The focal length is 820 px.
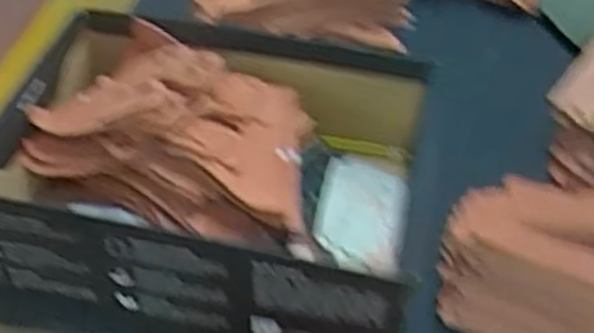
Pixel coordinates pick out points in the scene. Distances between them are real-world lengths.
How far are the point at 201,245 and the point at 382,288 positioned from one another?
124 millimetres

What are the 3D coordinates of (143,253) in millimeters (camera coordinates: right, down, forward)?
(-106, 61, 567)

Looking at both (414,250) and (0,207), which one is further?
(414,250)

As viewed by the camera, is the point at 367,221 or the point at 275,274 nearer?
the point at 275,274

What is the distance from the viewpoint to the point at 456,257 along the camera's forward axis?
0.632 m

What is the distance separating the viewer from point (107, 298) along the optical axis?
0.614m

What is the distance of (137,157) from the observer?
0.674 metres

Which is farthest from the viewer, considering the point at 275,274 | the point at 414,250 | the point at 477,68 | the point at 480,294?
the point at 477,68

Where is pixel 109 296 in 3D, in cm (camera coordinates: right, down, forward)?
(-14.0, 9.8, 61.1)

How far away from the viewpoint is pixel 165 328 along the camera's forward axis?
0.622m

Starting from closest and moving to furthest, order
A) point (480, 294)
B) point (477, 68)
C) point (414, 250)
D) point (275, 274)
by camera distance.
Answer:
point (275, 274) < point (480, 294) < point (414, 250) < point (477, 68)

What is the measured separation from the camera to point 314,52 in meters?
0.716

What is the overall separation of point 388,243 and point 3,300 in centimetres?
31.7

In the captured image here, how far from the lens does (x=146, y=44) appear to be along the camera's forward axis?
0.738 metres

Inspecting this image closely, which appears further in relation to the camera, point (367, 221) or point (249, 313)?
point (367, 221)

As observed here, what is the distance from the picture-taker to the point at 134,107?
66.7 centimetres

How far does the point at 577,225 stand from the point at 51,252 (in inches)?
15.41

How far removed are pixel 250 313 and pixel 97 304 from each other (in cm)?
12.3

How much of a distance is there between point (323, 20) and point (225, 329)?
32.0cm

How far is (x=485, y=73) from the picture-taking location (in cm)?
91.0

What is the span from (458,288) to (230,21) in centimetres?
31.5

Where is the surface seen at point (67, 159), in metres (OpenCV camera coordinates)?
(-0.192, -0.006, 0.680)

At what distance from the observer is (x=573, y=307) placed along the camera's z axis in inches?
23.33
